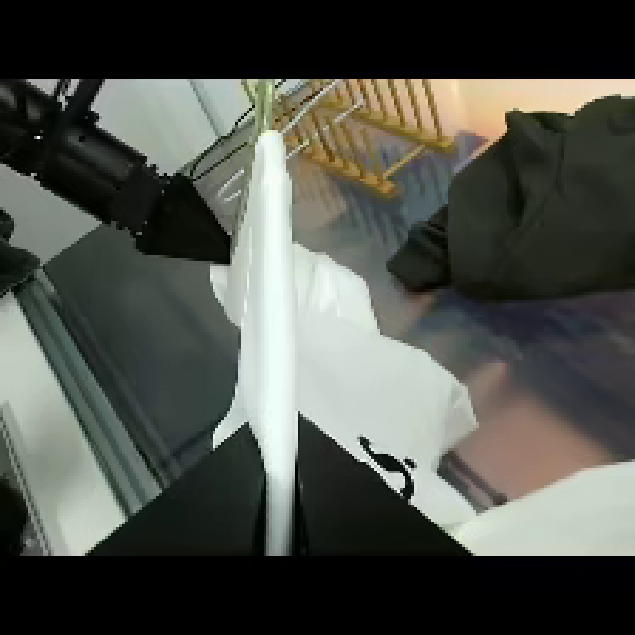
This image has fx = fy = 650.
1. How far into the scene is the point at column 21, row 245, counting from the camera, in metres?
approx. 1.120 metres
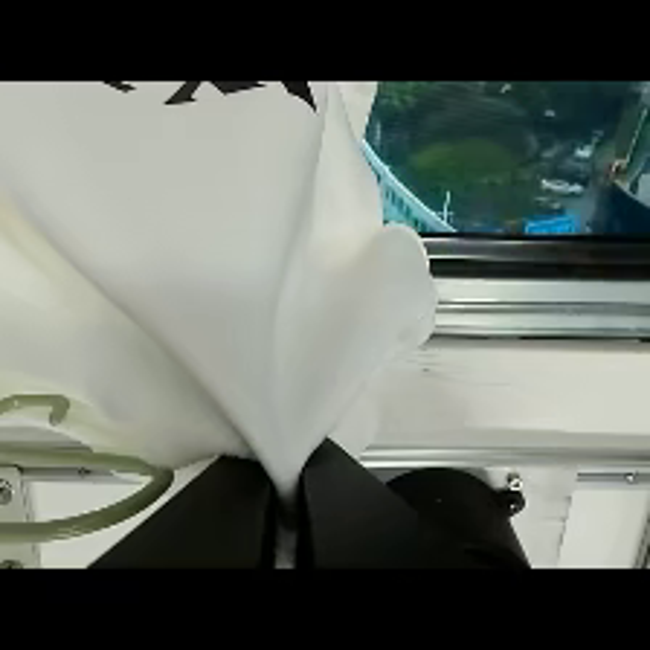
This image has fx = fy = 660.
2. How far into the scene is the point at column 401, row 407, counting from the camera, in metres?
approx. 0.441 metres
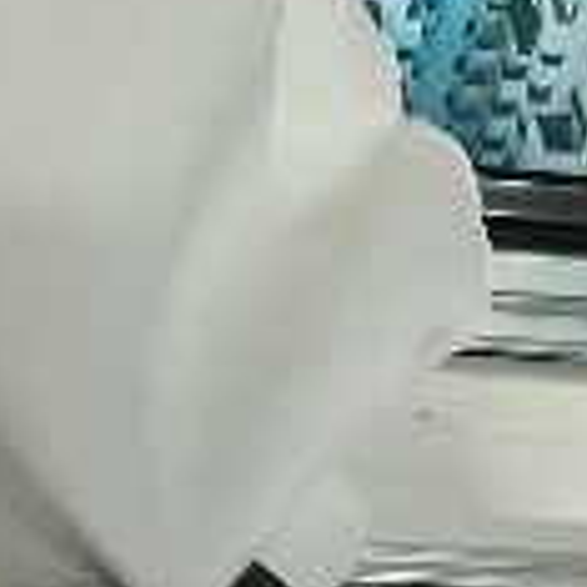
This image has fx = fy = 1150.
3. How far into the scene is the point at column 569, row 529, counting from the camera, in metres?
approx. 0.443 metres
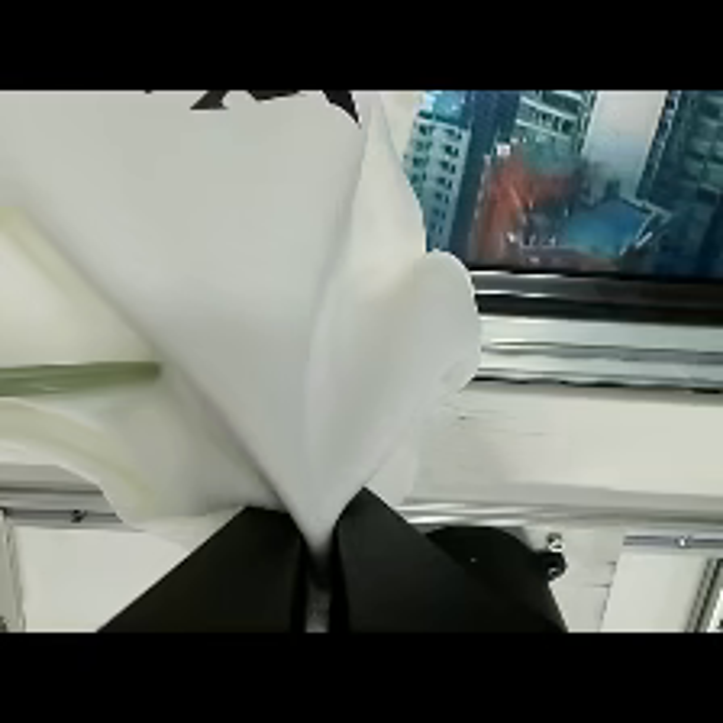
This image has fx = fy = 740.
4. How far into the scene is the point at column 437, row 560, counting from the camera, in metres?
approx. 0.133 metres
